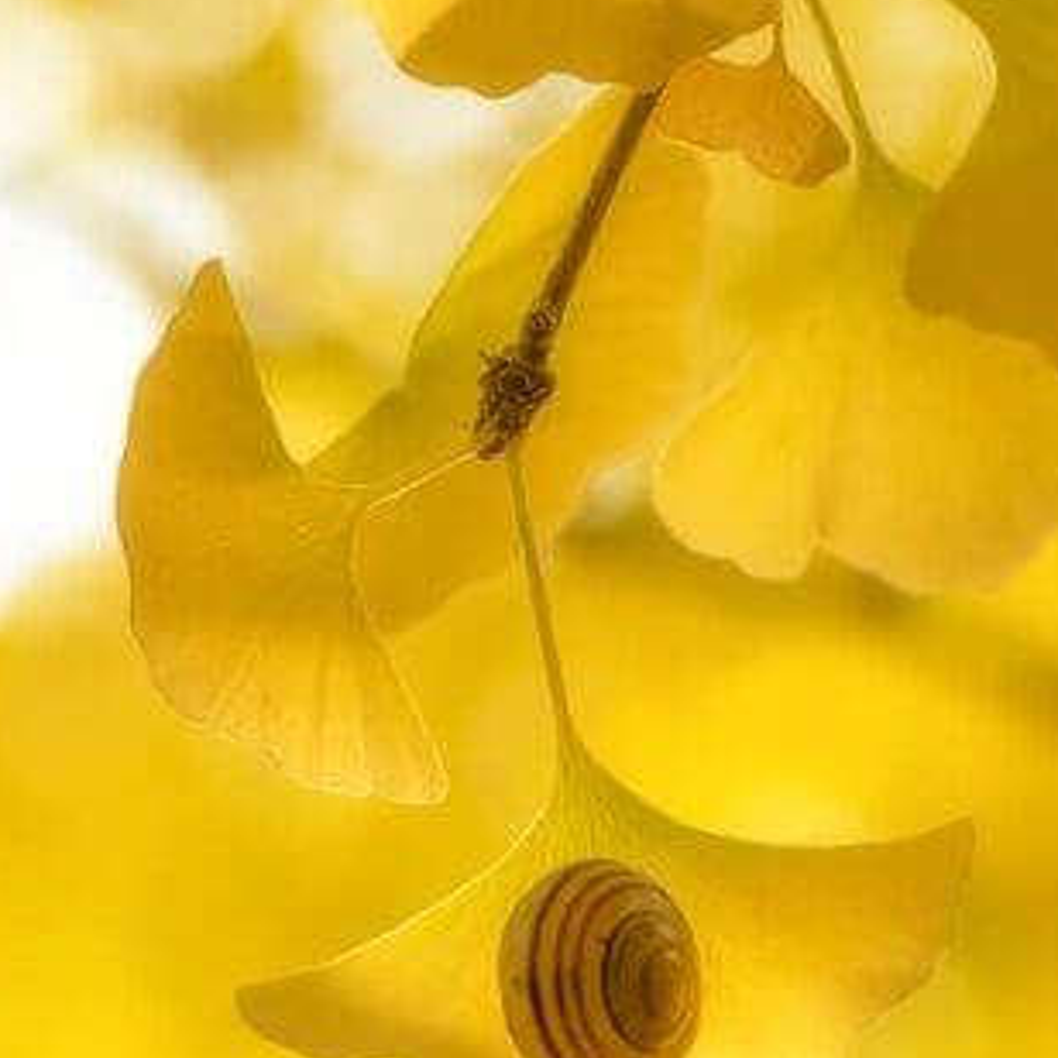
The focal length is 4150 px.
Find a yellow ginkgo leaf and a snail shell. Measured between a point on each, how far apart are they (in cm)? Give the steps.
Yellow ginkgo leaf: pixel (640, 984), depth ≈ 33.0 cm
Snail shell: pixel (599, 980), depth ≈ 32.8 cm
Offset across the image ≈ 0.3 cm
Depth offset = 33.0 - 32.8 = 0.2 cm
Distance = √(offset across the image² + depth offset²) = √(0.3² + 0.2²) = 0.4 cm
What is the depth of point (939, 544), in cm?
37.0
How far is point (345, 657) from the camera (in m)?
0.34
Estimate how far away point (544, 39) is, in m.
0.33
